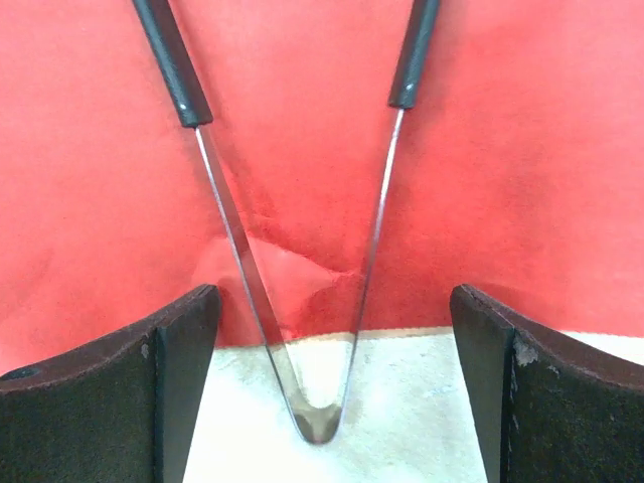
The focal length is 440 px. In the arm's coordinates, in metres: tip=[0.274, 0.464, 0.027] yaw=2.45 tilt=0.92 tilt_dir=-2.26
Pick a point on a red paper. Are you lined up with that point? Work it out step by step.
Red paper: at (548, 208)
Going straight down, the gripper lands at: (335, 291)
Error right in the image: about 0.077 m
Error up in the image: about 0.029 m
Image right, in the arm's axes = (cos(yaw), sin(yaw)) = (cos(2.45), sin(2.45)) = (-0.770, 0.638)
Image up, in the arm's axes = (-sin(yaw), cos(yaw)) = (-0.638, -0.770)
Move = error right * image right + error up * image up = 0.077 * (-0.770, 0.638) + 0.029 * (-0.638, -0.770) = (-0.078, 0.027) m
Goal = tip + move = (0.274, 0.464) + (-0.078, 0.027) = (0.196, 0.491) m
Length of the move = sqrt((-0.078)^2 + 0.027^2) = 0.083 m
Lined up (within 0.02 m)? 0.083 >= 0.02, so no
